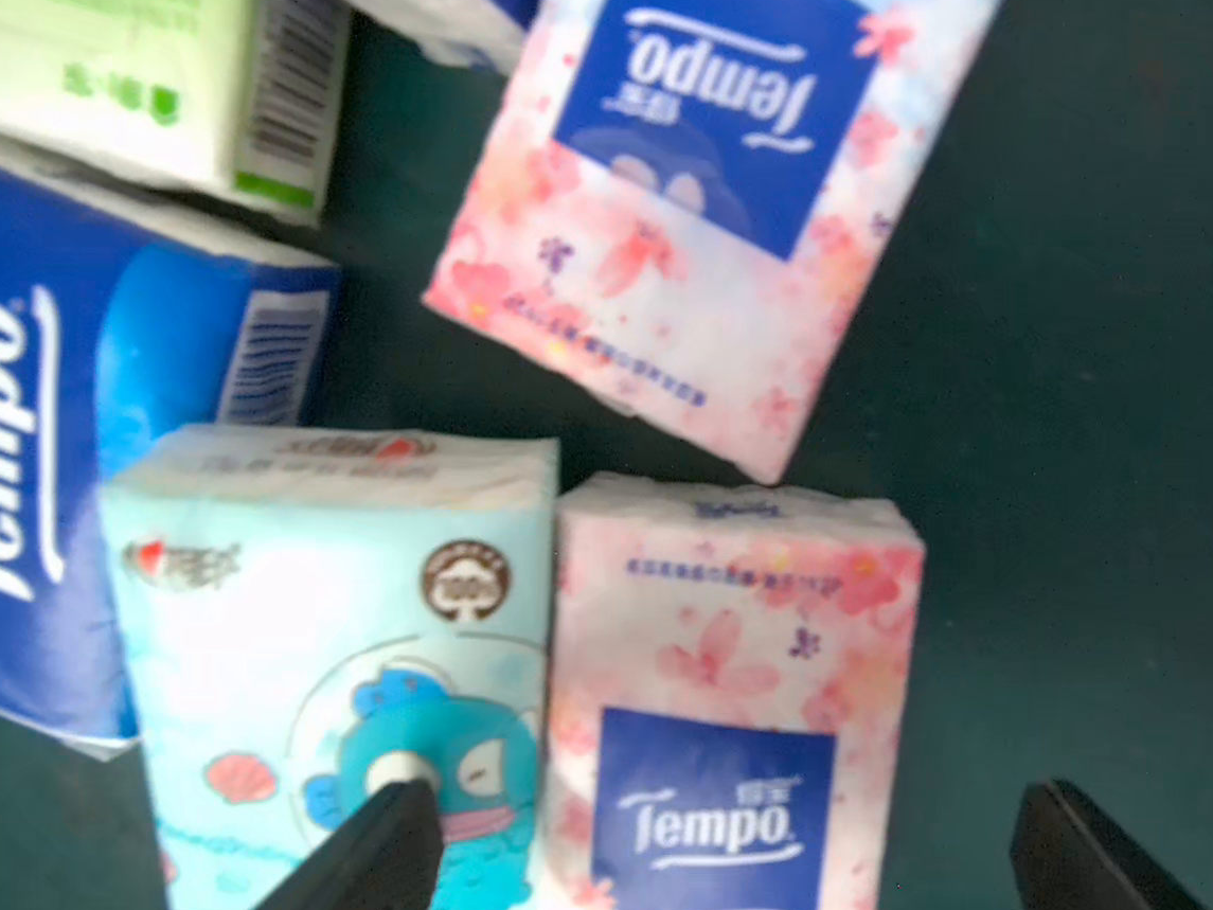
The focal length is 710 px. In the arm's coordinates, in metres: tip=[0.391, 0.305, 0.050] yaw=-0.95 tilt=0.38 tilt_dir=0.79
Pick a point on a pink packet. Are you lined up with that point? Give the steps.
Pink packet: at (728, 644)
Where the gripper would land: (734, 808)
Gap right in the image ≈ -0.001 m
Gap up in the image ≈ 0.023 m
Image right, in the arm's axes = (cos(yaw), sin(yaw)) = (cos(-0.95), sin(-0.95)) = (0.582, -0.813)
Image up, in the arm's axes = (-sin(yaw), cos(yaw)) = (0.813, 0.582)
Move = gap right * image right + gap up * image up = -0.001 * (0.582, -0.813) + 0.023 * (0.813, 0.582) = (0.018, 0.014) m
Goal = tip + move = (0.391, 0.305) + (0.018, 0.014) = (0.409, 0.319) m
Length of the move = sqrt(0.018^2 + 0.014^2) = 0.023 m
Lined up (within 0.02 m)? 0.023 >= 0.02, so no
